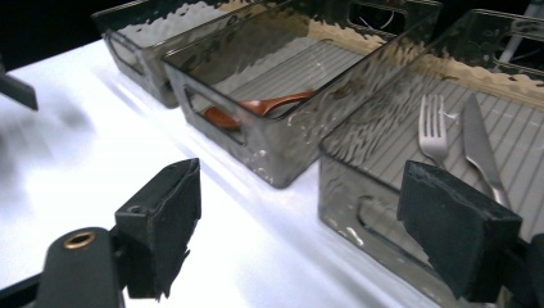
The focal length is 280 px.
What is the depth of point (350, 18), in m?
0.380
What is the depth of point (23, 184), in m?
0.271
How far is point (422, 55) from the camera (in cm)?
23.2
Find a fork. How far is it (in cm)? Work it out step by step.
Position in the image: (433, 140)
Edge pixels: (418, 131), (445, 131)
Apparent span = 445 - 418 = 27 px
True span ≈ 2.4 cm
Distance = focal length * true span / apparent span = 280 * 2.4 / 27 = 24.9 cm
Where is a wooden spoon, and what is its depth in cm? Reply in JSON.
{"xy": [272, 103], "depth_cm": 29.7}
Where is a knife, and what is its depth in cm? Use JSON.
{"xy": [479, 154], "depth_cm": 23.9}
